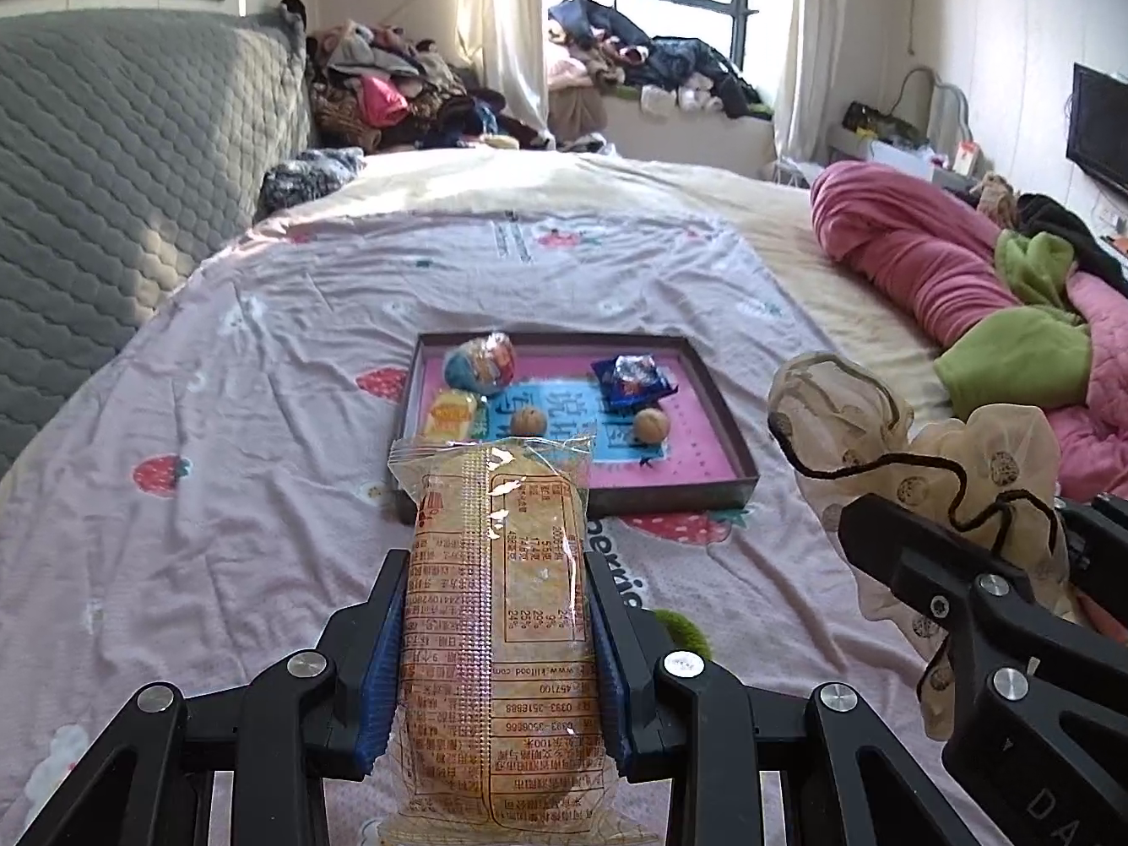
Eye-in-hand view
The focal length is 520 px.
Is the round blue-and-orange snack small enough across to fit between gripper fingers set to 5 in?
(A) No
(B) Yes
Answer: (B) Yes
Against the wrapped yellow bread packet at (496, 613), is the dark-rimmed pink tray at (729, 425) down or up in the picture?
(A) down
(B) up
Answer: (B) up
In image coordinates, must the blue packet at (632, 379) move up or down to reach the wrapped yellow bread packet at (496, 613)?
(A) down
(B) up
Answer: (A) down
Direction check: does moving the dark-rimmed pink tray at (729, 425) to the wrapped yellow bread packet at (496, 613) mean going left or right in the image?
(A) right
(B) left
Answer: (B) left
Horizontal direction for moving the round blue-and-orange snack to the dark-rimmed pink tray at (729, 425)? (left/right)
(A) left
(B) right
Answer: (B) right
Does the blue packet at (632, 379) lie closer to the camera than the wrapped yellow bread packet at (496, 613), or farther from it?
(A) closer
(B) farther
Answer: (B) farther
Does the wrapped yellow bread packet at (496, 613) lie farther from the camera than the dark-rimmed pink tray at (729, 425), or closer to it?
(A) closer
(B) farther
Answer: (A) closer
Suppose the round blue-and-orange snack doesn't move. Would the wrapped yellow bread packet at (496, 613) have to travel farther from the camera or closer to the camera to reach it?
(A) farther
(B) closer
Answer: (A) farther
